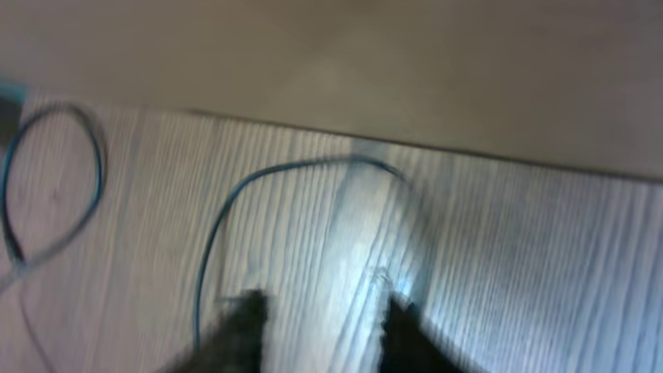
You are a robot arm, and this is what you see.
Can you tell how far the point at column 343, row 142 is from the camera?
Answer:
10.0 inches
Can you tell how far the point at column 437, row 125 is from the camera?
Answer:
7.6 inches
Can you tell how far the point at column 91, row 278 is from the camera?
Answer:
12.6 inches
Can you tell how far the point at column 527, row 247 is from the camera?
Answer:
8.3 inches
